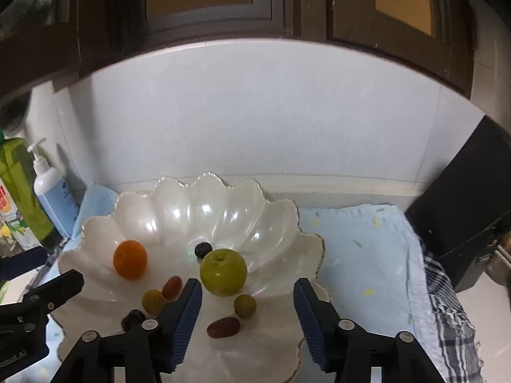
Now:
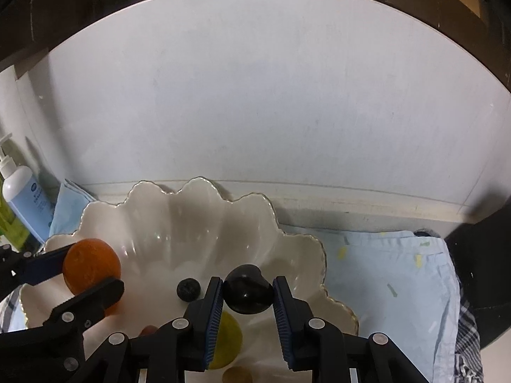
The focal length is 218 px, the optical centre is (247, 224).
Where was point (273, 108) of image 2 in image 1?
[256, 122]
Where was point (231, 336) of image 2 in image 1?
[238, 264]
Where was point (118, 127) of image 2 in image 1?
[147, 137]
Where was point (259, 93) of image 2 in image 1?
[246, 112]
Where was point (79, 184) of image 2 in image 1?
[105, 185]
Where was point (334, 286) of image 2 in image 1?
hidden
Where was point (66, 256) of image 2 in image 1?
moved
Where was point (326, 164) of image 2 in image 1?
[295, 158]
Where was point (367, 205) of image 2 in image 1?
[330, 186]
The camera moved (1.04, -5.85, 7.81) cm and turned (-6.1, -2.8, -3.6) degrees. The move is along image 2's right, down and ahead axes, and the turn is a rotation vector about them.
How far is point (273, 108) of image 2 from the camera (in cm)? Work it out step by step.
Same point in image 1: (256, 122)
Lens distortion: too large to triangulate
Depth by eye ≈ 15.5 cm
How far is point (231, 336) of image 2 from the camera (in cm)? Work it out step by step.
Same point in image 1: (238, 264)
Lens distortion: too large to triangulate
Depth by eye ≈ 13.0 cm
